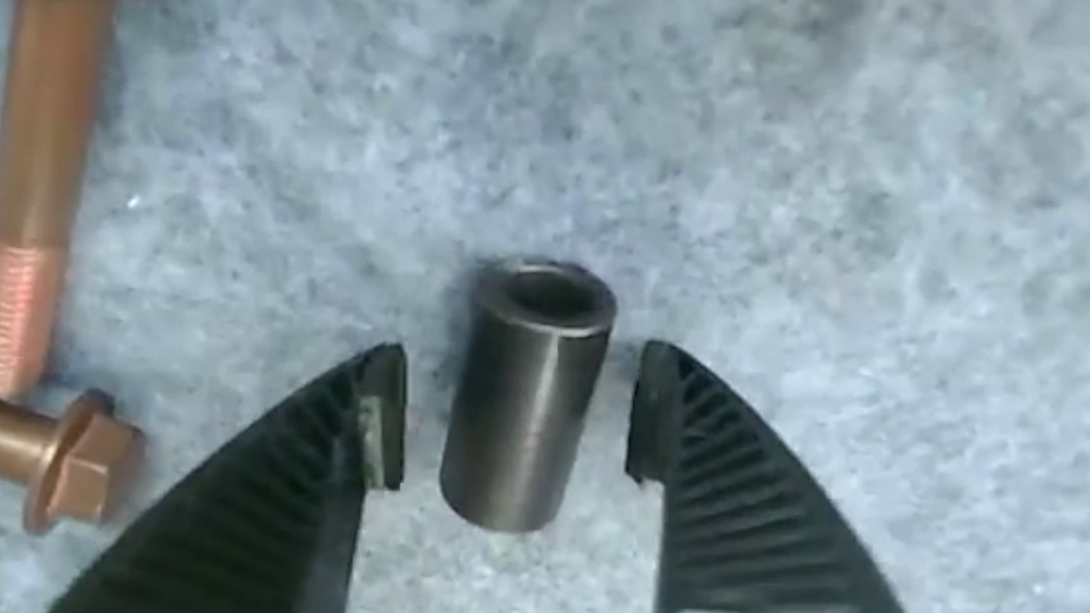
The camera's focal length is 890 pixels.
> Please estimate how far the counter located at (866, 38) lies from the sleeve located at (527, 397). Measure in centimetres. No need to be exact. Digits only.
6
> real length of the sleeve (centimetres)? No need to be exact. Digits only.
4
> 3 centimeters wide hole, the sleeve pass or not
yes
